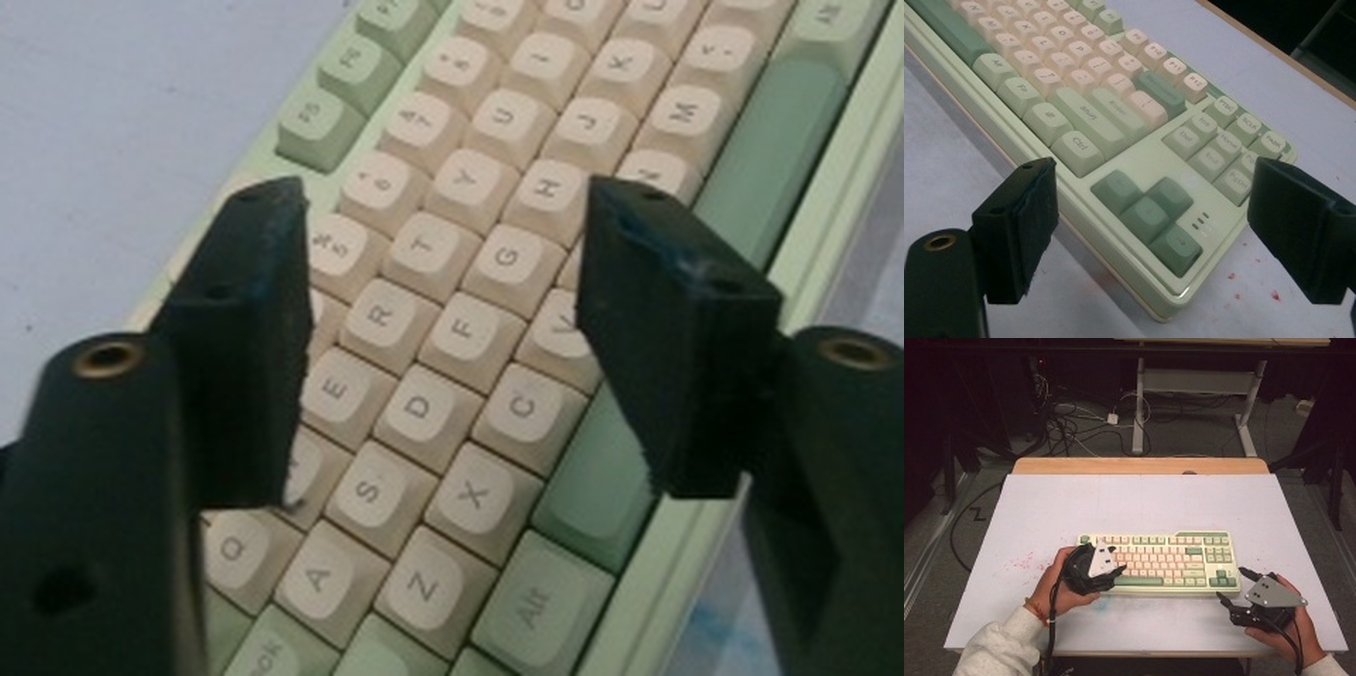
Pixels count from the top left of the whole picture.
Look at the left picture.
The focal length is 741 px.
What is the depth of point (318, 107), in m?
0.188
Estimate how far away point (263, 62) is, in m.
0.264
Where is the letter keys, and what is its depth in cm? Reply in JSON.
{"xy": [487, 338], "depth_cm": 15.2}
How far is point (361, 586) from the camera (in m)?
0.139
